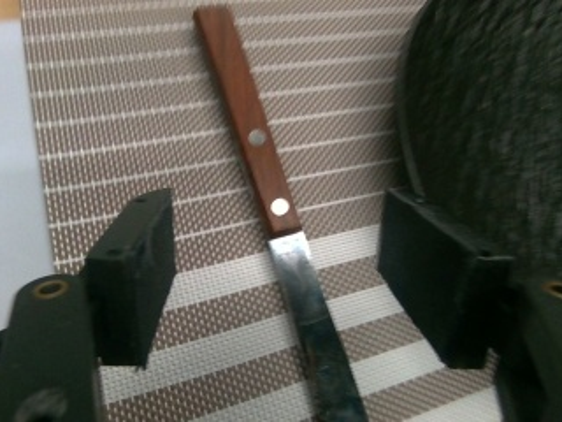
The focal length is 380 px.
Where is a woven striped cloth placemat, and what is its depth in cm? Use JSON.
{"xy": [134, 136], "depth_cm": 14.5}
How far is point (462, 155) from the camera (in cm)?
15.1
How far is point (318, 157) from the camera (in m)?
0.155
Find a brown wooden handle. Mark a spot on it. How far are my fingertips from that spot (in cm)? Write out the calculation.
Where the fingertips would meet: at (273, 217), depth ≈ 11.2 cm
Brown wooden handle: at (215, 20), depth ≈ 15.3 cm
Ahead = object depth − fingertip depth = 15.3 − 11.2 = 4.1 cm
Right of the fingertips ≈ -2.0 cm
Down from the fingertips ≈ -7.9 cm
Straight-line distance = √(ahead² + right² + down²) = √(4.1² + (-2.0)² + (-7.9)²) = 9.1 cm
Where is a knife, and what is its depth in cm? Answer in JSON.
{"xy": [336, 394], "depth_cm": 12.5}
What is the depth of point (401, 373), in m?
0.134
